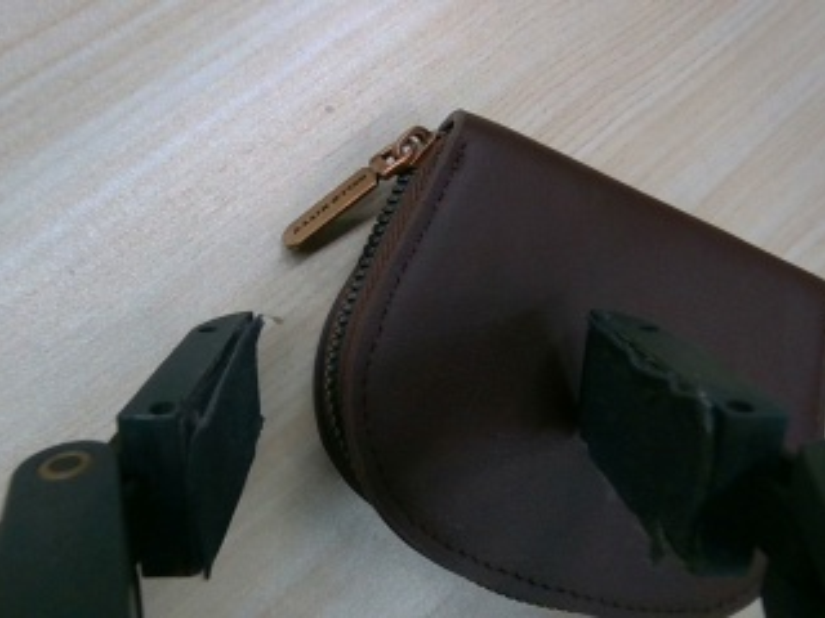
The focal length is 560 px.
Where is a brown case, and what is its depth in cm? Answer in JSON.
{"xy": [519, 240], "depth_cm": 11.0}
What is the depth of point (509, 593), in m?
0.105
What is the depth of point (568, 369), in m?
0.106
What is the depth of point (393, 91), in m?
0.128
